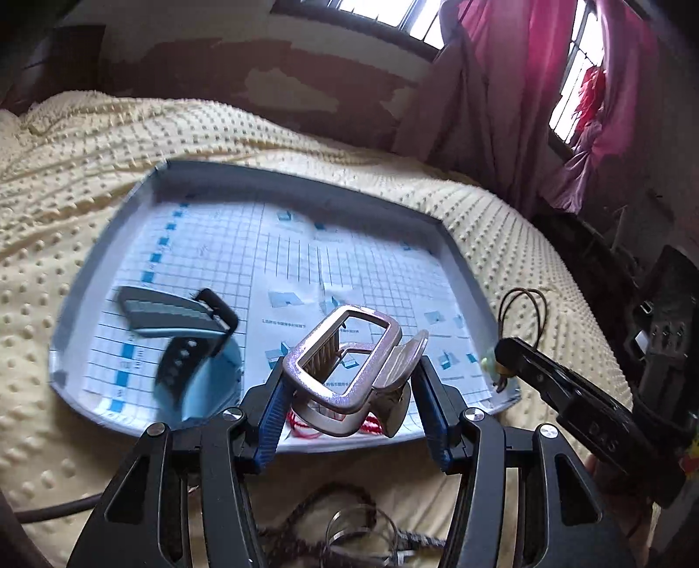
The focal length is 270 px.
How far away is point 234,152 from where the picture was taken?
1.232ft

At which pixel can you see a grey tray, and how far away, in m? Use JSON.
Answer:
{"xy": [144, 192], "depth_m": 0.183}

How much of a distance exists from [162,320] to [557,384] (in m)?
0.18

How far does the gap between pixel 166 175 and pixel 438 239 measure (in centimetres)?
33.5

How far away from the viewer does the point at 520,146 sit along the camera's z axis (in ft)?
2.51

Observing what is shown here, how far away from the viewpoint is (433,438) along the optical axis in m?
0.08

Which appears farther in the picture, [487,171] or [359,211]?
[487,171]

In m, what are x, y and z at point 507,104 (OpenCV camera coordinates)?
(0.583, -0.708, 0.681)

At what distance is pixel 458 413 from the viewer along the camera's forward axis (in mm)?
79

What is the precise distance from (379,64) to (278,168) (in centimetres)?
74.7

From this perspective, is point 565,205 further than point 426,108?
Yes

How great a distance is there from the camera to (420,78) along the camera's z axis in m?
0.74

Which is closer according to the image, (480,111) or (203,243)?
(203,243)

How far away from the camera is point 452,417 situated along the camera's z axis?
76mm

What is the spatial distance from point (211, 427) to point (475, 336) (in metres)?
0.27

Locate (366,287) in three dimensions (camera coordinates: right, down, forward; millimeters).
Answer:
(14, -6, 249)

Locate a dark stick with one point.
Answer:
(44, 511)

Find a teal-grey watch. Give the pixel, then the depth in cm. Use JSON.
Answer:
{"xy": [175, 323], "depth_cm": 7.6}

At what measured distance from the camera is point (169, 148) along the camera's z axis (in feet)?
0.87

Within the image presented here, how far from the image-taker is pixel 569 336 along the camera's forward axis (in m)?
0.29
